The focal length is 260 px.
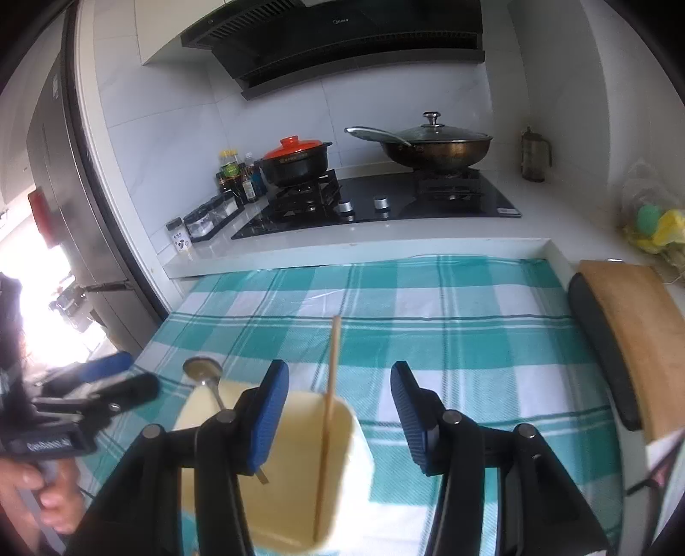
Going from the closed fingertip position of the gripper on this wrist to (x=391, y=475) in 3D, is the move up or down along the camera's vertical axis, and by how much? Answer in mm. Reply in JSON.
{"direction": "down", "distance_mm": 152}

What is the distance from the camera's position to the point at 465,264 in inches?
18.18

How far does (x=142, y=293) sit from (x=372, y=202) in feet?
2.638

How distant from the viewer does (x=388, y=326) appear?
1.300 ft

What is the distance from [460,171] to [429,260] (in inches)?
12.25

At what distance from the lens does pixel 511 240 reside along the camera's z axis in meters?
0.420

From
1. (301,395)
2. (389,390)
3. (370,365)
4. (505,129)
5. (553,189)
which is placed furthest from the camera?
(505,129)

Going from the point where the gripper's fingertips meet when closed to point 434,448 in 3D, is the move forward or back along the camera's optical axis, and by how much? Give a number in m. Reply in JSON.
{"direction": "back", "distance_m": 0.065}

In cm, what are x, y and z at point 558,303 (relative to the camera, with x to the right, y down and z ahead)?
(37.8, 1.2, 33.4)

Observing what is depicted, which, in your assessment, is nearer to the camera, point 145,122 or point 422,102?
point 145,122

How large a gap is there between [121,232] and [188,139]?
0.448m

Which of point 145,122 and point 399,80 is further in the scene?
point 399,80

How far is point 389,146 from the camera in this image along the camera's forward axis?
22.88 inches

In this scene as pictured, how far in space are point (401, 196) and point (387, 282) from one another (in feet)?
1.023

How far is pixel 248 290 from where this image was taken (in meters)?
0.562

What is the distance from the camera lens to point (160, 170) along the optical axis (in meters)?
0.647

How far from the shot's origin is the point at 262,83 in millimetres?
704

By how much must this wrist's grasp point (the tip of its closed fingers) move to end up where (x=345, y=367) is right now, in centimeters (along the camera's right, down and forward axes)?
(0.8, 6.1, 22.4)

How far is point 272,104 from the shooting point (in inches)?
32.53

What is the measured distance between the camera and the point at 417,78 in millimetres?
661

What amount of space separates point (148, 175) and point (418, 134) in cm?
80.0

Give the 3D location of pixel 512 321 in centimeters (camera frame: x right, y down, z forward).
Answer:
(26.7, 3.9, 34.0)

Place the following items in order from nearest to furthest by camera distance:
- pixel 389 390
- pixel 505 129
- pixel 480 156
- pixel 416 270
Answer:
pixel 389 390 → pixel 416 270 → pixel 480 156 → pixel 505 129

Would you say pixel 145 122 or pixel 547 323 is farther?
pixel 145 122

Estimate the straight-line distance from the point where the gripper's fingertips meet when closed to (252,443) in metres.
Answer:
0.070

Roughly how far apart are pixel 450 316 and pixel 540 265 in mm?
249

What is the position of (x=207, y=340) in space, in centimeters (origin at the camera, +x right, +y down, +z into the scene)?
(-25.4, 8.7, 46.1)
